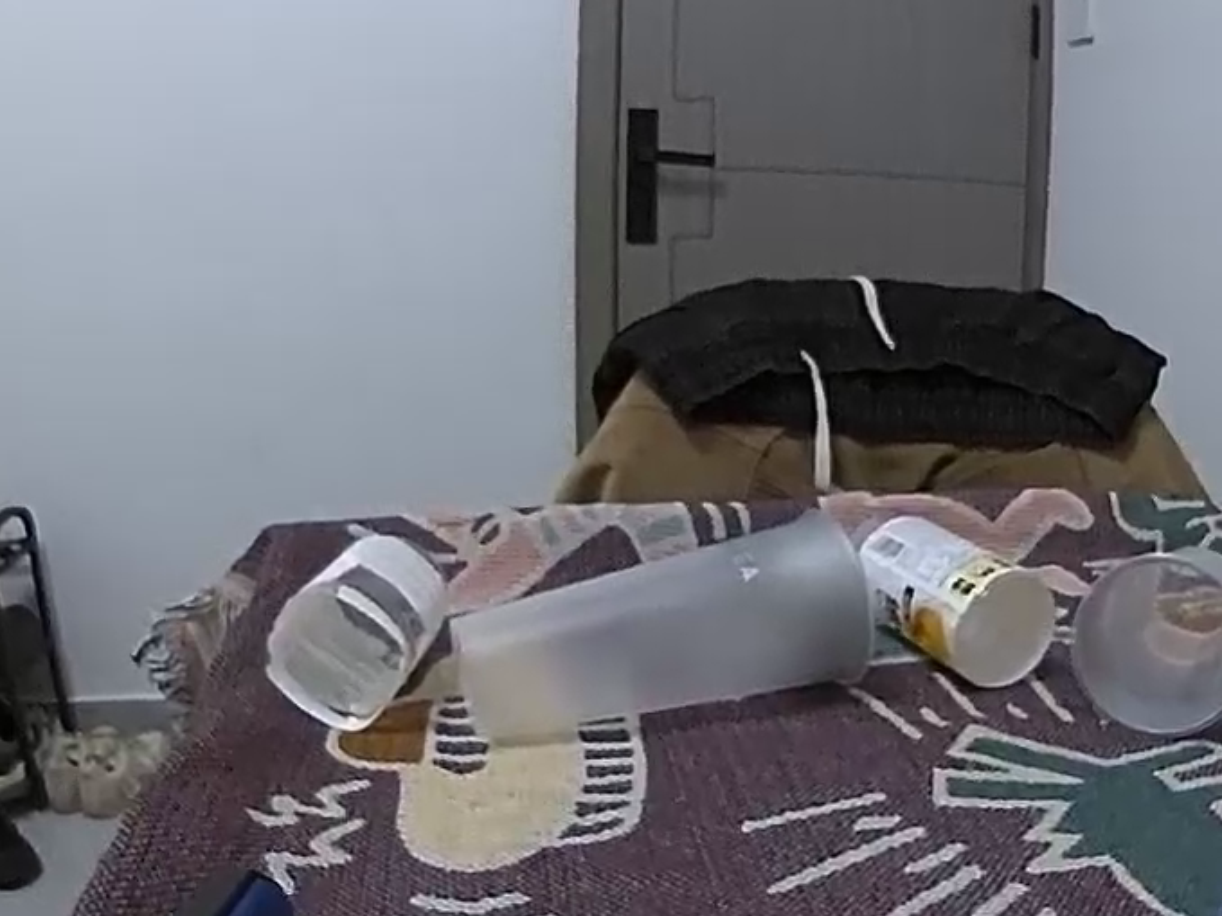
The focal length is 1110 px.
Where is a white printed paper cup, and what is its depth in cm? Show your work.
Location: (954, 600)
Endpoints: (919, 651), (983, 549)
Apparent size = √((983 - 919)² + (651 - 549)²) = 120 px
Actual size ≈ 6.1 cm
Depth = focal length × actual size / apparent size = 1110 × 6.1 / 120 = 56.4 cm
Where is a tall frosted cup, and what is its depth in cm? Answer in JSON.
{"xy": [666, 627], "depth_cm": 50.0}
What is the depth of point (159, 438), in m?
1.753
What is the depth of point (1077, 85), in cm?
186.9
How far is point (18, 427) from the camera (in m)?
1.670
